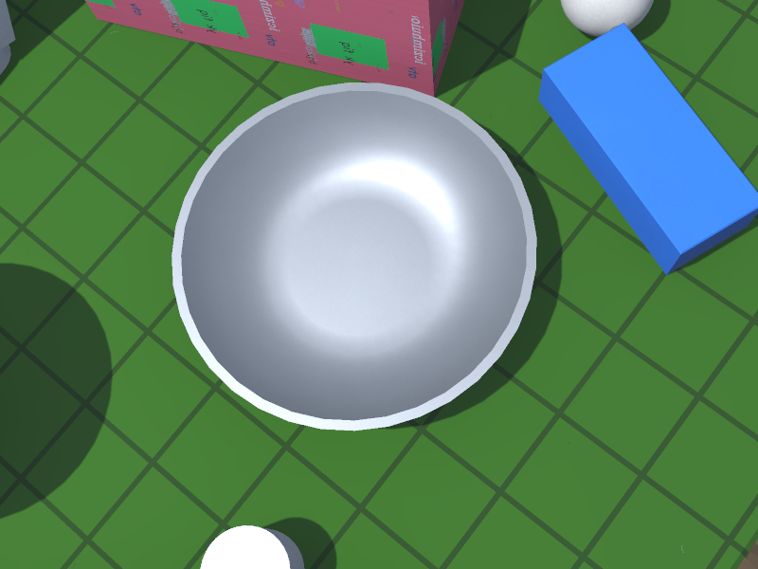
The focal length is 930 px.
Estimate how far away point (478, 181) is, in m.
0.300
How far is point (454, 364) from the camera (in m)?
0.283
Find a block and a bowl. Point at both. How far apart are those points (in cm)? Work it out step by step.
Block: at (647, 148), depth ~ 29.1 cm
Bowl: at (353, 256), depth ~ 30.7 cm
Offset in the image plane ~ 9.8 cm
Depth offset = 30.7 - 29.1 = 1.6 cm
Distance = sqrt(offset in the image plane**2 + depth offset**2) = sqrt(9.8**2 + 1.6**2) = 9.9 cm
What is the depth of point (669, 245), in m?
0.285
